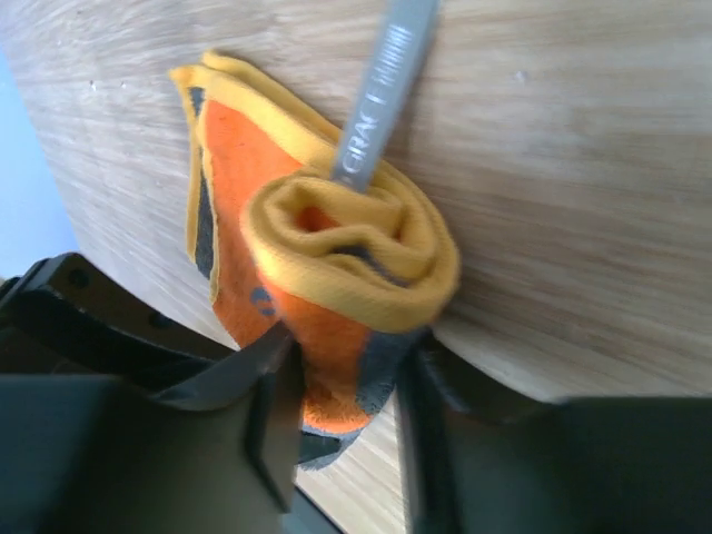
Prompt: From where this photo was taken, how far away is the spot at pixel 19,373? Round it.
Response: 5 inches

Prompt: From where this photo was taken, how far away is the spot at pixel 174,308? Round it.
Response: 14 inches

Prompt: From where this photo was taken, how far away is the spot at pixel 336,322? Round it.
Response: 4 inches

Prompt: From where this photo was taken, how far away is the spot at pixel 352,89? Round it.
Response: 5 inches

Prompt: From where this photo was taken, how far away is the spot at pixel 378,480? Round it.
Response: 8 inches

